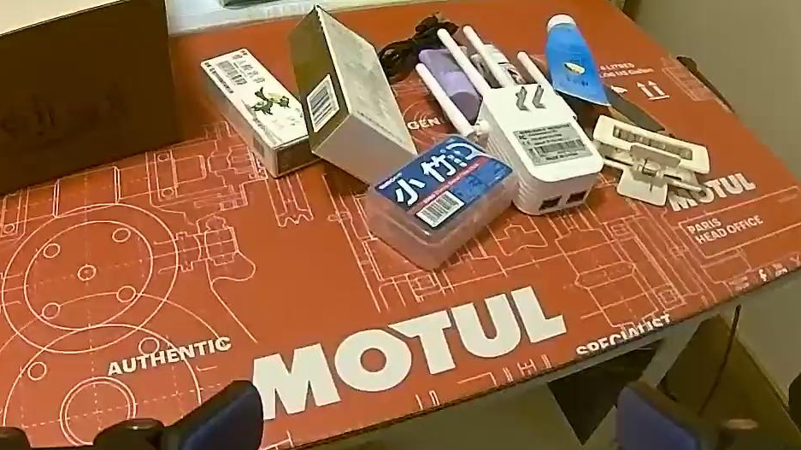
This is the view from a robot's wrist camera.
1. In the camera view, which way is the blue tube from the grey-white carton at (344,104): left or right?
right
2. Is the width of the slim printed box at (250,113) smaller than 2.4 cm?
No.
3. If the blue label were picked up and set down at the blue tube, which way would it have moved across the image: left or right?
right
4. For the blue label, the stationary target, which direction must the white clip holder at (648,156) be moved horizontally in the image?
left
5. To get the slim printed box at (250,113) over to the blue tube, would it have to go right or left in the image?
right
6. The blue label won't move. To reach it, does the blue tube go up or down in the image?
down
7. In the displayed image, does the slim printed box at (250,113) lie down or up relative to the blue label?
up
